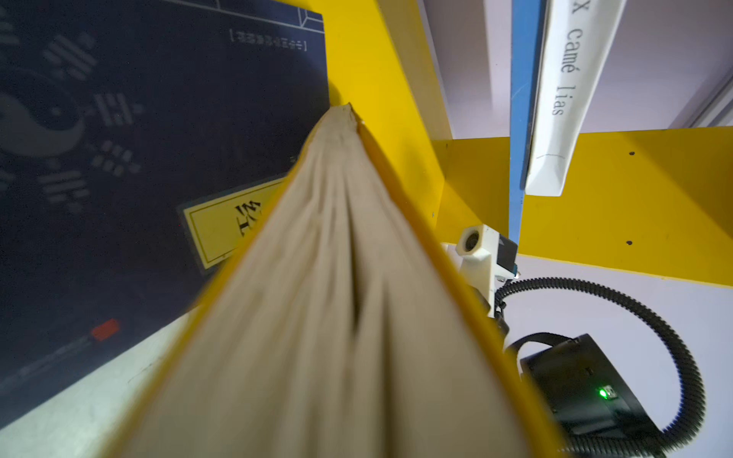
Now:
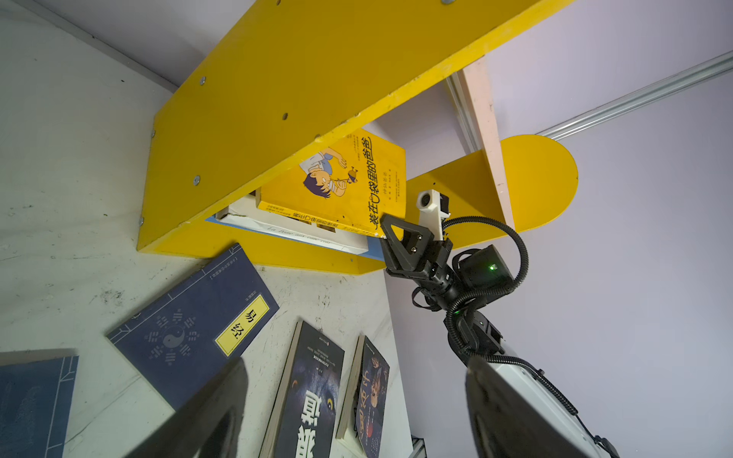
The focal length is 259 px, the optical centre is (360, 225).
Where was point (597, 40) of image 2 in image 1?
out of view
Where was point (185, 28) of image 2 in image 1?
out of view
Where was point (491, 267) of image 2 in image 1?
moved
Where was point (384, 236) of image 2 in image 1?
moved
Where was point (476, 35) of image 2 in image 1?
out of view
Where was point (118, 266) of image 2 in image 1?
out of view
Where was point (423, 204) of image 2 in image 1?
moved
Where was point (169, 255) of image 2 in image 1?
out of view
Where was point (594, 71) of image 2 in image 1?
out of view
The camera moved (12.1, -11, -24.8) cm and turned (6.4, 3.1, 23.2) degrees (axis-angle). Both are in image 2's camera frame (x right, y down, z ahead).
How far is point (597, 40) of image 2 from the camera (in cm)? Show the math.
Same point in image 1: out of view, so can't triangulate
Depth by eye ≈ 49.7 cm
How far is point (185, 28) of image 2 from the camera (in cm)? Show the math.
Same point in image 1: out of view, so can't triangulate
Depth by eye ≈ 37.9 cm
